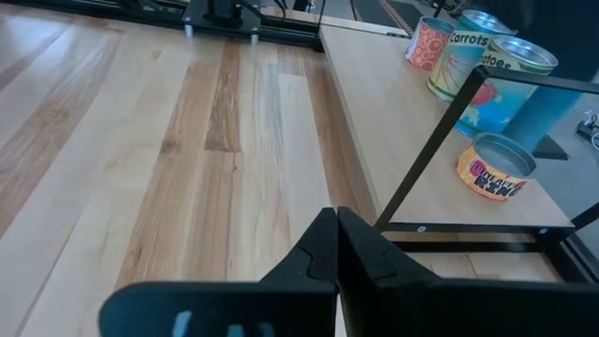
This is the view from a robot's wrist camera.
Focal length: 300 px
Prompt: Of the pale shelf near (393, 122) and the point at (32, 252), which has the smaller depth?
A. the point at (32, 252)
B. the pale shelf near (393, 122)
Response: A.

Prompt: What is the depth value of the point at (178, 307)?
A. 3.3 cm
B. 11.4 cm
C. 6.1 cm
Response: A.

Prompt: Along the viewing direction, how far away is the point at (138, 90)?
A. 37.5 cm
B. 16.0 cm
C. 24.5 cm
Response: A.

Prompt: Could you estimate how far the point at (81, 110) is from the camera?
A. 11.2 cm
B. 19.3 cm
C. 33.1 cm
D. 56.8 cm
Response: C.

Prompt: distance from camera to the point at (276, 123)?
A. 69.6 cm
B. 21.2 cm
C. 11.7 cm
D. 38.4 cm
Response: D.

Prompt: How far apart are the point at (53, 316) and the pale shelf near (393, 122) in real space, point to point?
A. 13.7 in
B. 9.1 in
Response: A.

